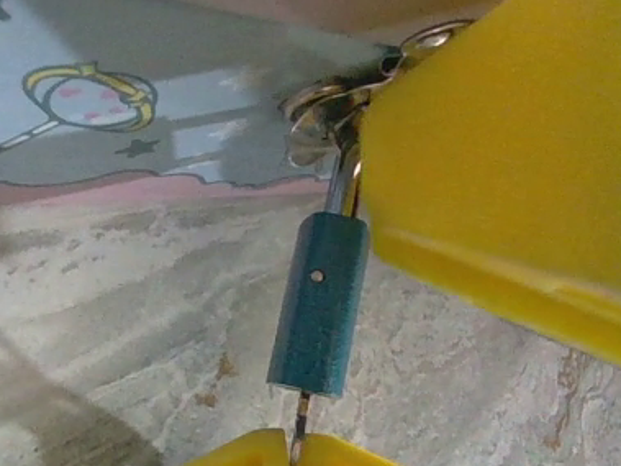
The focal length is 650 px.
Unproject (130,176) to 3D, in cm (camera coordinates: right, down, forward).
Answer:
(-3.0, -0.9, 10.6)

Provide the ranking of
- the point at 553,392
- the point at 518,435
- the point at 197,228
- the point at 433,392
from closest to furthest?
1. the point at 197,228
2. the point at 433,392
3. the point at 518,435
4. the point at 553,392

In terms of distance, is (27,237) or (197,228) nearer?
(27,237)

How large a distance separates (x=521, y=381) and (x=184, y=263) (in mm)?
124

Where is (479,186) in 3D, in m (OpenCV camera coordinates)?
(0.017, -0.005, 0.067)

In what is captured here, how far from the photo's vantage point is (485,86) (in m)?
0.066

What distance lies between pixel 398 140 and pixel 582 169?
3.0cm

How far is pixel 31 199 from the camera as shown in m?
0.103

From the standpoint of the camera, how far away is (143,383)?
4.29 inches

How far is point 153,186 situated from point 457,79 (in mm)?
63

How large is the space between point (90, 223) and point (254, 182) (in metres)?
0.035

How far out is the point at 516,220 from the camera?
6.2 centimetres

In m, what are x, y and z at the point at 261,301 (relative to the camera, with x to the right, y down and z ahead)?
(-0.010, 0.014, 0.134)

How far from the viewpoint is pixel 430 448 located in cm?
15.8

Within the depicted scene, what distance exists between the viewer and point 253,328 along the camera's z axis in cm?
13.0

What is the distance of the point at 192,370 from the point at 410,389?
65mm

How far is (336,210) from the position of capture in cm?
9.6

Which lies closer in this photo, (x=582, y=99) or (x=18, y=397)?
(x=582, y=99)

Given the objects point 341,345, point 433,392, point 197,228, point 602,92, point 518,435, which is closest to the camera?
point 602,92

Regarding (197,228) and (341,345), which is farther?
(197,228)

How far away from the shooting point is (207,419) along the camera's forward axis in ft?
0.380

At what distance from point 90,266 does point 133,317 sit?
12 millimetres

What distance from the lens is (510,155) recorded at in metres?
0.063
